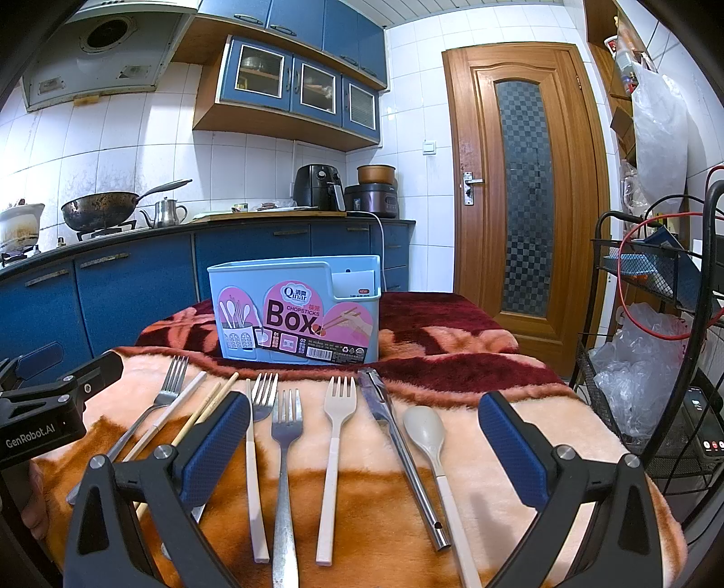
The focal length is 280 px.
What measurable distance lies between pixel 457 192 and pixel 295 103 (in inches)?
37.08

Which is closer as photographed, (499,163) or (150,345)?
(150,345)

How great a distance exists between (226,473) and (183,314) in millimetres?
414

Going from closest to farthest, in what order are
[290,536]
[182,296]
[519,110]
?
1. [290,536]
2. [182,296]
3. [519,110]

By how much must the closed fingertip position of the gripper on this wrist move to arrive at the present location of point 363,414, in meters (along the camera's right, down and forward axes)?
(-0.001, 0.040, 0.072)

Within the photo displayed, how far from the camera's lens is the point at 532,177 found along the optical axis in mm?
1054

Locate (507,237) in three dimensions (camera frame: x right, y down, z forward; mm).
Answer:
(720, -382, 1213)

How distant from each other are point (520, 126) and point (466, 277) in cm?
88.2

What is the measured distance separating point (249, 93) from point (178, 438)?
49.90 inches

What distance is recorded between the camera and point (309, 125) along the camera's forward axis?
1.164 m

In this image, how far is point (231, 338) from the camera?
0.944 ft

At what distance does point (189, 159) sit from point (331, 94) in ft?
2.674

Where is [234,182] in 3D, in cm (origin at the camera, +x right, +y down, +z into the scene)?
(-64.8, -66.6, 118.1)

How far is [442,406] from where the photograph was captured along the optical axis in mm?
205

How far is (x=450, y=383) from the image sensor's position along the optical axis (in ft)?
0.783

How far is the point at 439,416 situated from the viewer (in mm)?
191

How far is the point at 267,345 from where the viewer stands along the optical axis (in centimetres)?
28.1

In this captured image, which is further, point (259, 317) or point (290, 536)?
point (259, 317)

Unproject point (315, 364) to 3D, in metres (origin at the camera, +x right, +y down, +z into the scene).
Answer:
(-0.050, 0.053, 0.285)

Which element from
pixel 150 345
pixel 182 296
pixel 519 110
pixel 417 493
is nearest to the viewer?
pixel 417 493

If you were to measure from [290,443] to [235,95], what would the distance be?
4.100 ft

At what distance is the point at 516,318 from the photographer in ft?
4.216

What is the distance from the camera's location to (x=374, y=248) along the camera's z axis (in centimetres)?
134.9

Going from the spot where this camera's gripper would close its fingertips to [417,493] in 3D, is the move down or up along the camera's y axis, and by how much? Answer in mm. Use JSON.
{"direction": "down", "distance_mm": 58}

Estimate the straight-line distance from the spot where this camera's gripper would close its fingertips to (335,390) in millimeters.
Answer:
108

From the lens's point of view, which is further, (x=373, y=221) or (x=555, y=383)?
(x=373, y=221)

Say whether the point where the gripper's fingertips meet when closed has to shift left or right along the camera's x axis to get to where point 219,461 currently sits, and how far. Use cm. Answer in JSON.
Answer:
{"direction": "left", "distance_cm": 4.9}
